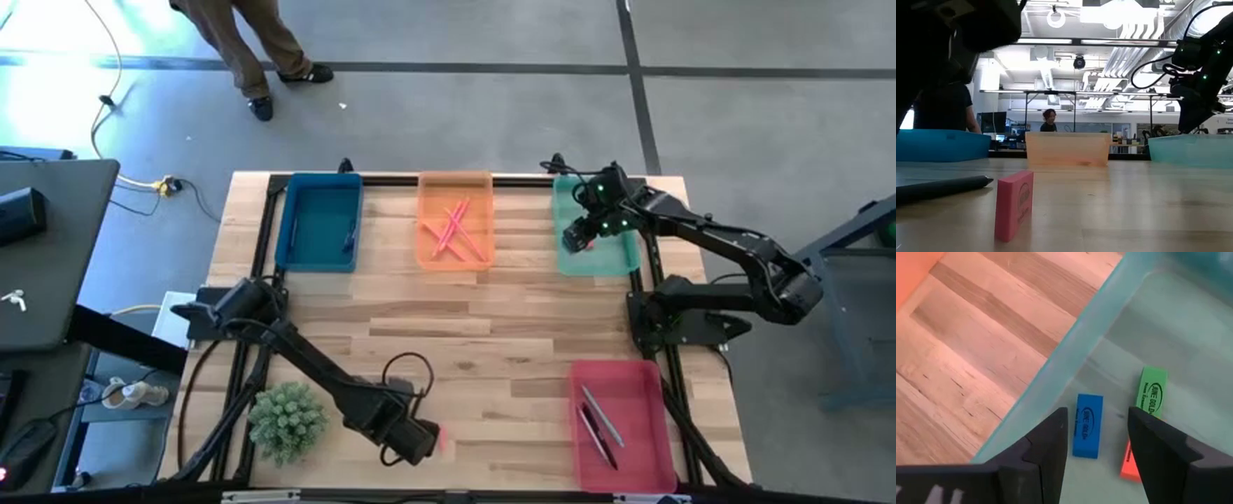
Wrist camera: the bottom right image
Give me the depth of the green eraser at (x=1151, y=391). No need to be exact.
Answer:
It's roughly 18 cm from the lens.
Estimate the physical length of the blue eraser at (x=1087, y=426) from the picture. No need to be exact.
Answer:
5 cm or so.
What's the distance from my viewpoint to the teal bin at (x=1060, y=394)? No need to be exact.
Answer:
It's about 19 cm away.
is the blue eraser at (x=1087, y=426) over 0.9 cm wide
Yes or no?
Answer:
yes
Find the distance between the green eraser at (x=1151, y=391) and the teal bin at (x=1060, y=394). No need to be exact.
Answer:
Somewhere around 7 cm.
